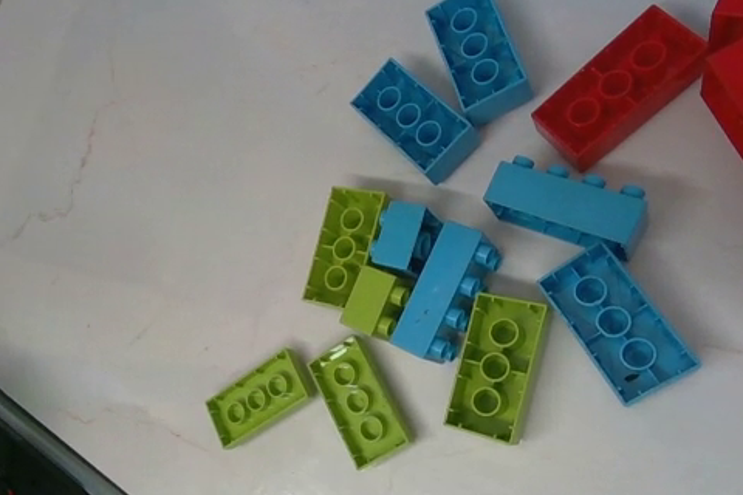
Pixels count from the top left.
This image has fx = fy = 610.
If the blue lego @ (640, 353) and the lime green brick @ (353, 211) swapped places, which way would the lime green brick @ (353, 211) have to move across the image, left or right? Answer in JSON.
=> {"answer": "right"}
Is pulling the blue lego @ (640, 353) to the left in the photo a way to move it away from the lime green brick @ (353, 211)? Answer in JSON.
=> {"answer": "no"}
